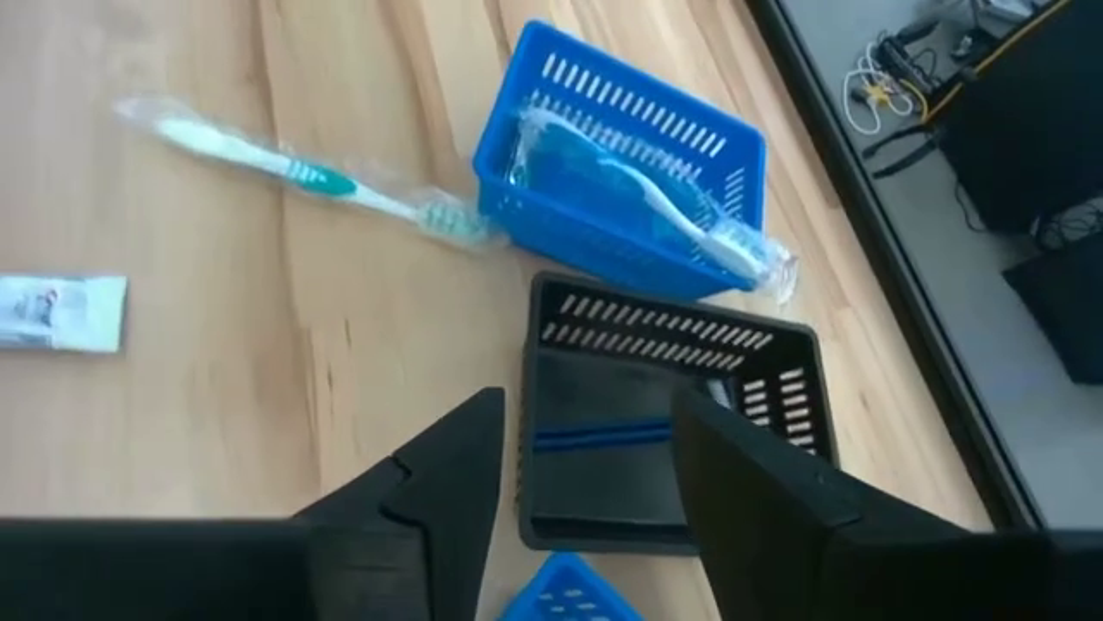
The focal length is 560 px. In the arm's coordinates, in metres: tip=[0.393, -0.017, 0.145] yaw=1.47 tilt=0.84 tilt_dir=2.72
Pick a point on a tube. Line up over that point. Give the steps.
Tube: pixel (62, 314)
Spot straight below the gripper: (452, 496)
Gap right in the picture ~ -0.157 m
Gap up in the picture ~ 0.060 m
Picture right, in the arm's axes = (cos(yaw), sin(yaw)) = (cos(1.47), sin(1.47)) = (0.101, 0.995)
Picture up, in the arm's axes = (-sin(yaw), cos(yaw)) = (-0.995, 0.101)
Move = gap right * picture right + gap up * picture up = -0.157 * (0.101, 0.995) + 0.060 * (-0.995, 0.101) = (-0.076, -0.150) m
Goal = tip + move = (0.393, -0.017) + (-0.076, -0.150) = (0.317, -0.167) m
Length of the move = sqrt((-0.076)**2 + (-0.150)**2) = 0.168 m
Already lined up (within 0.02 m)? 0.168 >= 0.02, so no
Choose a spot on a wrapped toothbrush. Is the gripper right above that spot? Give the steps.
Wrapped toothbrush: pixel (295, 173)
Spot straight below the gripper: (452, 496)
Gap right in the picture ~ -0.089 m
Gap up in the picture ~ 0.146 m
Picture right, in the arm's axes = (cos(yaw), sin(yaw)) = (cos(1.47), sin(1.47)) = (0.101, 0.995)
Picture up, in the arm's axes = (-sin(yaw), cos(yaw)) = (-0.995, 0.101)
Move = gap right * picture right + gap up * picture up = -0.089 * (0.101, 0.995) + 0.146 * (-0.995, 0.101) = (-0.154, -0.074) m
Goal = tip + move = (0.393, -0.017) + (-0.154, -0.074) = (0.239, -0.091) m
Length of the move = sqrt((-0.154)**2 + (-0.074)**2) = 0.171 m
Lined up (within 0.02 m)? 0.171 >= 0.02, so no
